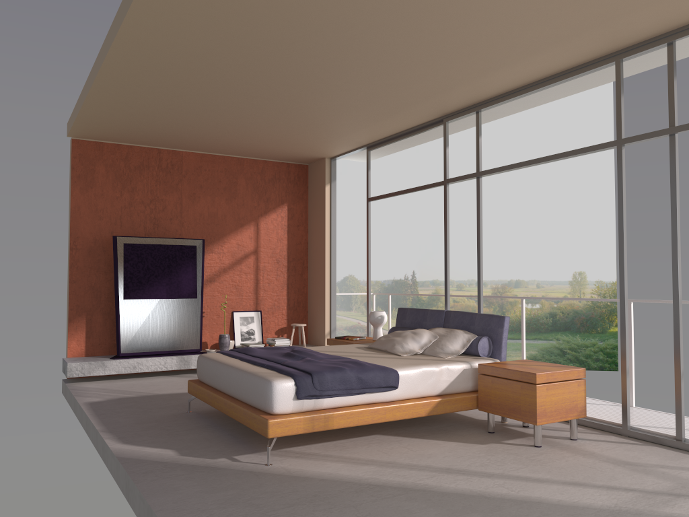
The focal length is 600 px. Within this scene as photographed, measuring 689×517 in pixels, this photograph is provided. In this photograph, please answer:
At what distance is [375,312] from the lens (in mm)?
6993

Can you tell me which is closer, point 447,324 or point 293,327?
point 447,324

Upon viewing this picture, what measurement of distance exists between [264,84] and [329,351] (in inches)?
105

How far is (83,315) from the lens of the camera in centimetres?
786

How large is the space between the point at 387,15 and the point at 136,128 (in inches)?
169

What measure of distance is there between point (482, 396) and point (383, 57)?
297cm

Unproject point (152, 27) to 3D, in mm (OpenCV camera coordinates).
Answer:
(-1447, -1736, 4495)

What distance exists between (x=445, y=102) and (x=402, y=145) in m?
2.02

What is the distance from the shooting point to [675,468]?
4.00 meters

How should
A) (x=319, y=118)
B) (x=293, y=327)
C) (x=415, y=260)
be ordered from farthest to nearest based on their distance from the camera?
1. (x=415, y=260)
2. (x=293, y=327)
3. (x=319, y=118)

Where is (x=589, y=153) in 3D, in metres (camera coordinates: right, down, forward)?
(2.14, -0.92, 5.22)

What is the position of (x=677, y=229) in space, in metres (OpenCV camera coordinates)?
(2.53, -0.22, 4.53)

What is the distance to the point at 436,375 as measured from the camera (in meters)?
4.88

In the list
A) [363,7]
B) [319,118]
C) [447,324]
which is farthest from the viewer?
[319,118]

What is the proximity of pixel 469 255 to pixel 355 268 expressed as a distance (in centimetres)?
491

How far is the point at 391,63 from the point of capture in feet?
17.1

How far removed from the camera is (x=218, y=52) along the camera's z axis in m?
4.97

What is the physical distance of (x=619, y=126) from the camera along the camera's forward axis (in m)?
4.92

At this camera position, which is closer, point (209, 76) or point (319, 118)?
point (209, 76)

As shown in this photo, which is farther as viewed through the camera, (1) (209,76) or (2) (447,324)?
(2) (447,324)

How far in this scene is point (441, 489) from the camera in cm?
359

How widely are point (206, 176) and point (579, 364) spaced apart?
20.3m

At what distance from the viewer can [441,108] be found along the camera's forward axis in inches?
259
